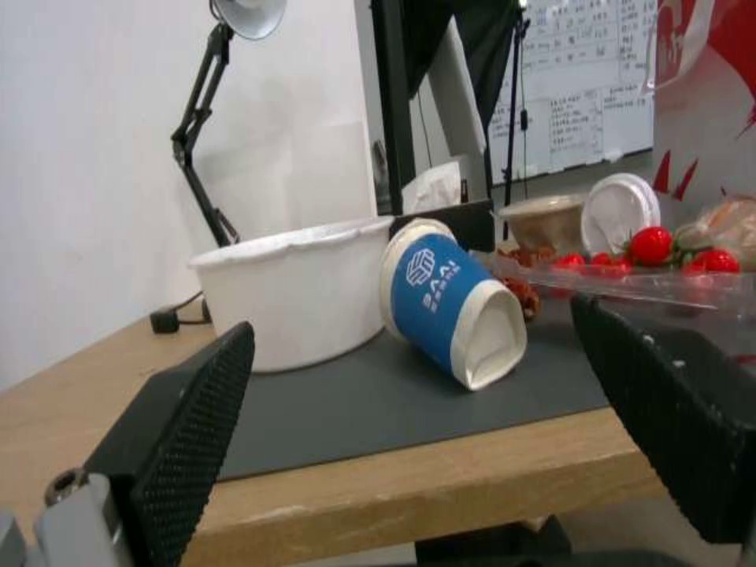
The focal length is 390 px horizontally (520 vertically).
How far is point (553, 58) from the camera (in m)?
2.456
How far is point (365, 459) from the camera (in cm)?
22.3
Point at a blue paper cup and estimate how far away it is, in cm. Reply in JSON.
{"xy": [442, 304], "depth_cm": 27.7}
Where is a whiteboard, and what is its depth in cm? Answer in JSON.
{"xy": [583, 56], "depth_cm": 246.1}
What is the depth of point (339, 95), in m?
0.779
